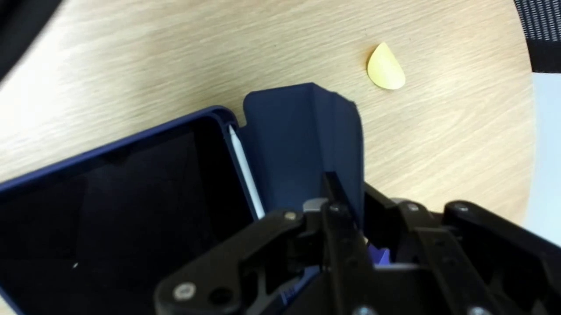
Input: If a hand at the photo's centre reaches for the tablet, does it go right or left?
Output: Left
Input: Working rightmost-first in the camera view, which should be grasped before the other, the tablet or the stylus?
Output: The stylus
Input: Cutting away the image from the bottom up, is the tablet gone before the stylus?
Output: Yes
